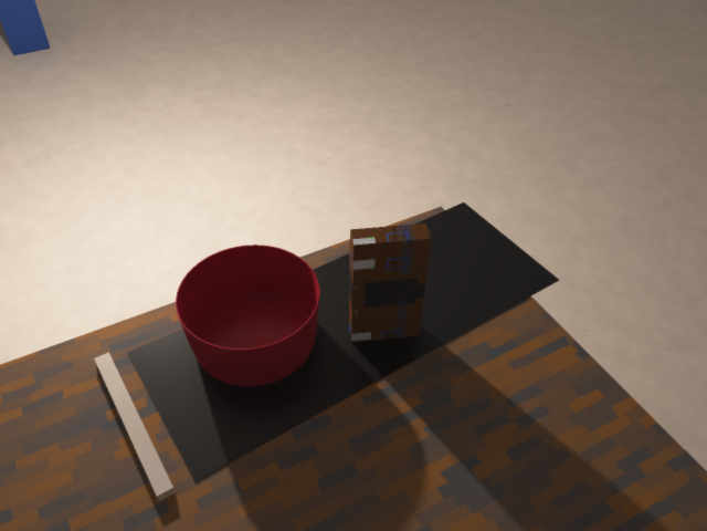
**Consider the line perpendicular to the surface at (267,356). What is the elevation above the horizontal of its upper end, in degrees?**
4°

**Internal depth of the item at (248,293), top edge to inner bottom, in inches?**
3.3 inches

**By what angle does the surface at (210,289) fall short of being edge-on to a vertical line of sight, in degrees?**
7°

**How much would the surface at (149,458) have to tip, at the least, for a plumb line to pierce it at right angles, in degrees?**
0°

